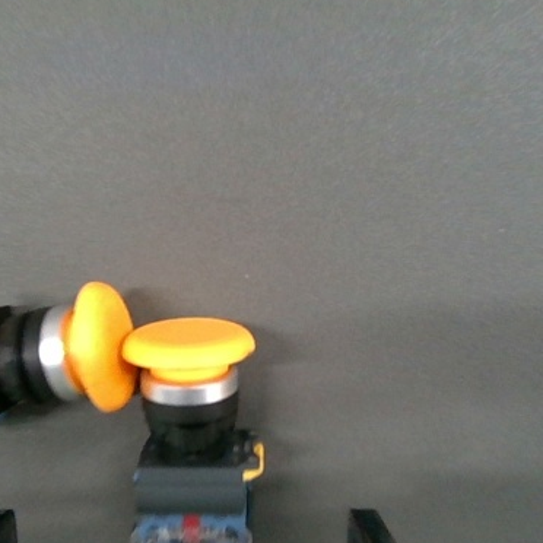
How far away from the viewer does the yellow-capped button at (x=183, y=351) sit (inches)? Round it. Answer: 6
